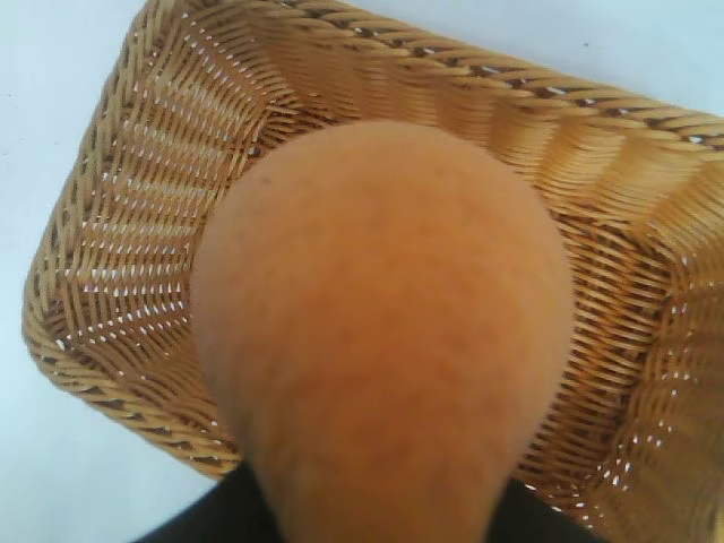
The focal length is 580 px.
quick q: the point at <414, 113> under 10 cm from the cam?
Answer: no
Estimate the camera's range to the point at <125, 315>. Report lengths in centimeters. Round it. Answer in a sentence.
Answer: The z-distance from the camera to the point at <125, 315> is 28 cm.
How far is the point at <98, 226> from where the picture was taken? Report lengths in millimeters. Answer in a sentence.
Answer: Along the camera's viewing axis, the point at <98, 226> is 261 mm out.
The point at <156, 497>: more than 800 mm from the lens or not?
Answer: no
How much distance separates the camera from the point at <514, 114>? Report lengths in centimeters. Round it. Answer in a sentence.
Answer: Measured from the camera, the point at <514, 114> is 22 cm away.
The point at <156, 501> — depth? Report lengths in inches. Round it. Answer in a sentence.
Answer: The point at <156, 501> has a depth from the camera of 13 in.
